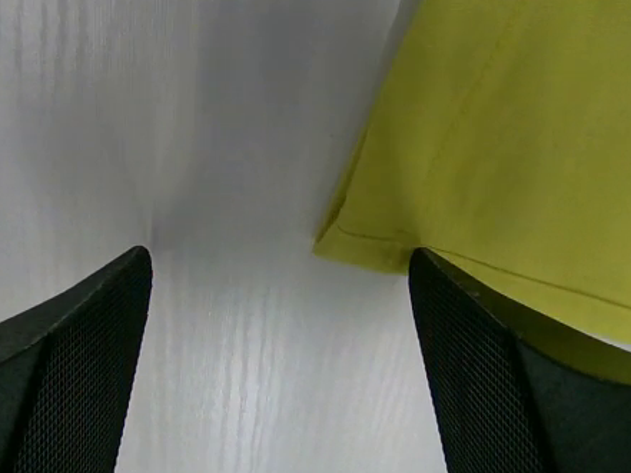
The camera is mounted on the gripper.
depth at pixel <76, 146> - 5.3 inches.
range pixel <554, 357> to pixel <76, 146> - 4.4 inches.
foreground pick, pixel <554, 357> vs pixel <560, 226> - Pixel <554, 357>.
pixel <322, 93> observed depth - 5.1 inches.
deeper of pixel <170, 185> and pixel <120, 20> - Pixel <170, 185>.
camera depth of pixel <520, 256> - 6.0 inches.
